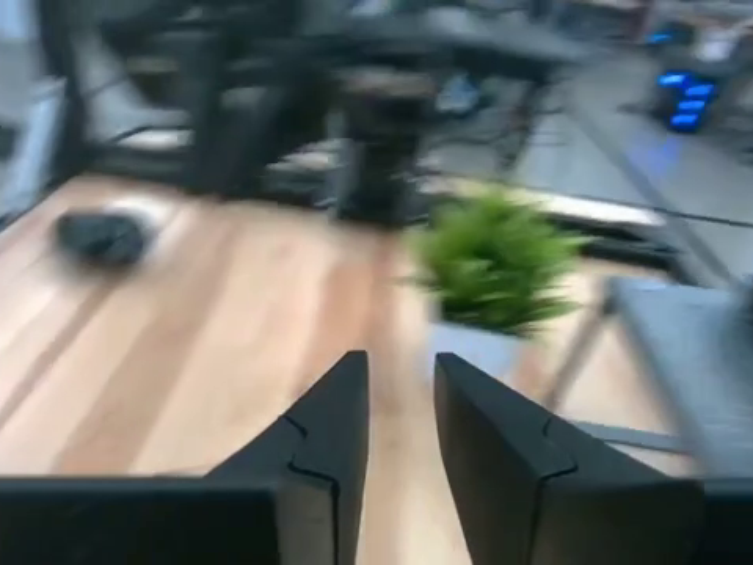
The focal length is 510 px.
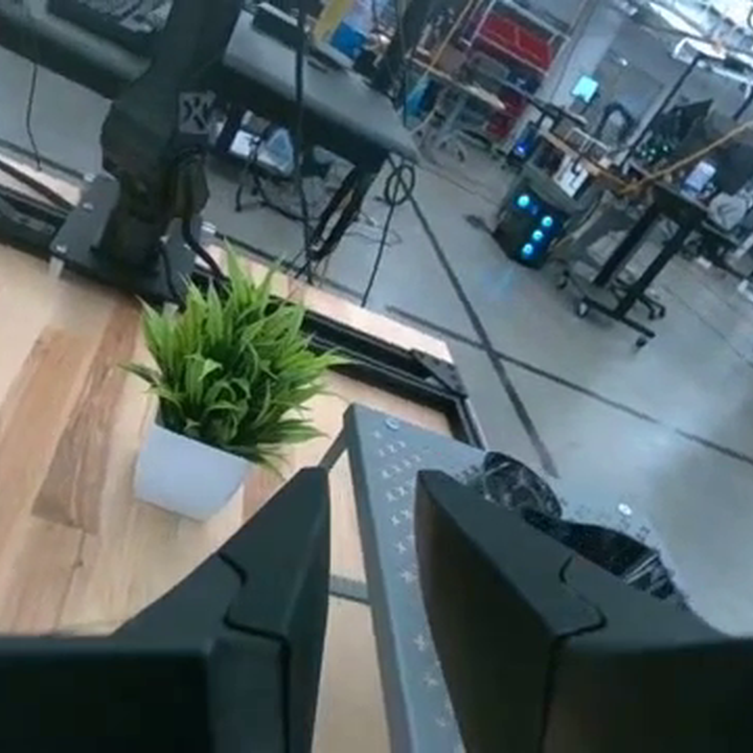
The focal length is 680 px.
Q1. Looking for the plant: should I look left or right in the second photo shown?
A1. left

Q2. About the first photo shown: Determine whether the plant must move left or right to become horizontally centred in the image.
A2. left

